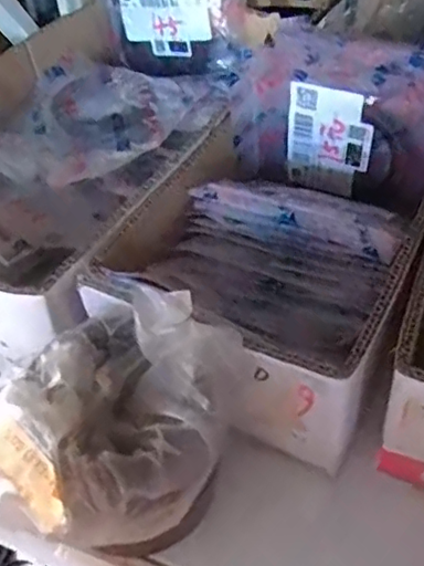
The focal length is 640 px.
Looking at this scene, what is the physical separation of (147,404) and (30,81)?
1.155ft

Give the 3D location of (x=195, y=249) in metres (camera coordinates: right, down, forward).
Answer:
(-0.010, -0.021, 0.401)

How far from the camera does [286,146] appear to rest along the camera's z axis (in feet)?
1.484

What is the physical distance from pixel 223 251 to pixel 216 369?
0.124 metres

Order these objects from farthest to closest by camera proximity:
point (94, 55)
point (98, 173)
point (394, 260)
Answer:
point (94, 55) > point (98, 173) > point (394, 260)

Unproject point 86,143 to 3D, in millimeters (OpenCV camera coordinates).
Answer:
(-98, -109, 495)

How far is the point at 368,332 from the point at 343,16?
36.3 cm

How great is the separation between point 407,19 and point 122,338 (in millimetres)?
381

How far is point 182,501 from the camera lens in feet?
0.898

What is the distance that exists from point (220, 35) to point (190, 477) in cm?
41.6

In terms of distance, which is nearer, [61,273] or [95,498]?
[95,498]

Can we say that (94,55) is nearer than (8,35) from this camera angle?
No

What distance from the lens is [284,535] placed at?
345 mm

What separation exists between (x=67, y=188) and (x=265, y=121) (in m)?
0.145

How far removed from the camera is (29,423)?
260mm

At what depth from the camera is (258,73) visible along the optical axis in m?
0.415

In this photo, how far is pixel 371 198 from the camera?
45.3cm

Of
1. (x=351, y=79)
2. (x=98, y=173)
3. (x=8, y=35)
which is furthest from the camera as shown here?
(x=8, y=35)

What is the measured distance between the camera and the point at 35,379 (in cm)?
29.2

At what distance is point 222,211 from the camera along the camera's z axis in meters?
0.401

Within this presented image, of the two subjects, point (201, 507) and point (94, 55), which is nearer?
point (201, 507)

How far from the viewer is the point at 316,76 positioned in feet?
1.327

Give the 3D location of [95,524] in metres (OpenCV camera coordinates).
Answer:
(-0.045, 0.093, 0.255)
